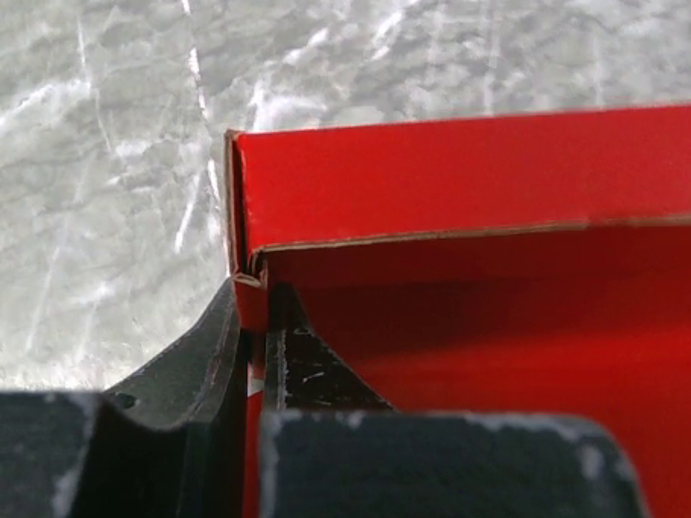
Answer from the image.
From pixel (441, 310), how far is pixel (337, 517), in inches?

5.2 in

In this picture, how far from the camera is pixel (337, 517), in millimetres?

31 mm

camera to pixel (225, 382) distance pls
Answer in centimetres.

8.4 cm

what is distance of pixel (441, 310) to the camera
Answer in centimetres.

16.0 cm

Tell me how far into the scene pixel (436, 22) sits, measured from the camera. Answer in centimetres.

19.5 cm

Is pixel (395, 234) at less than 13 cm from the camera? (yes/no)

yes

